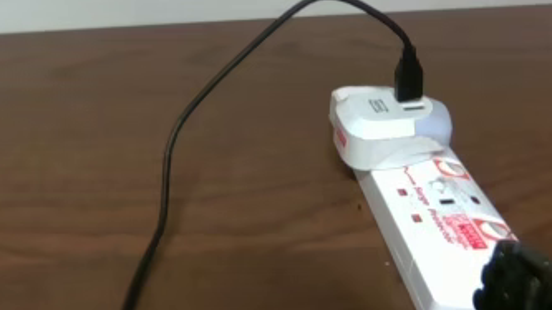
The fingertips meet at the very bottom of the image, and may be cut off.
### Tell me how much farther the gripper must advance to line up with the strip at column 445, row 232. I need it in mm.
162

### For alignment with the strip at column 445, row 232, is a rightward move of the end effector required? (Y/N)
Y

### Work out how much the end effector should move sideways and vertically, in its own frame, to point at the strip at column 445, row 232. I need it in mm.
131 to the right / 110 down

